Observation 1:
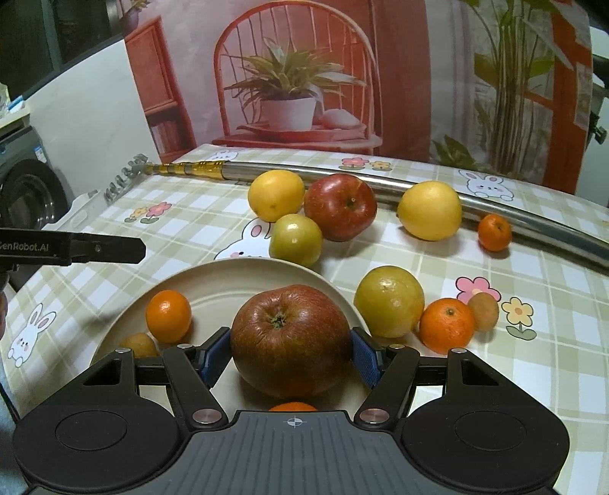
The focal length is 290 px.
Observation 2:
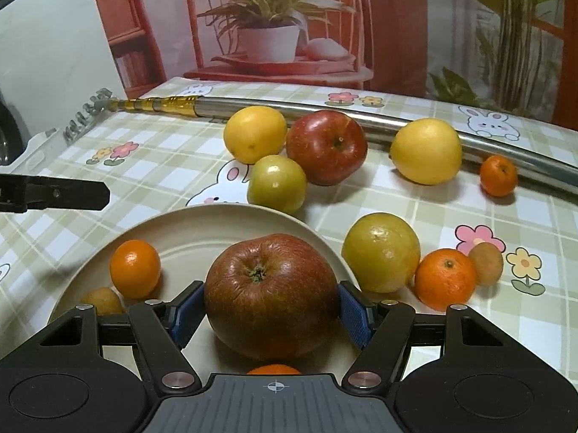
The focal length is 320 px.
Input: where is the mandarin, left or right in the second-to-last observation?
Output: Left
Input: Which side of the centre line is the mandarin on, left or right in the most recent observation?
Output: Left
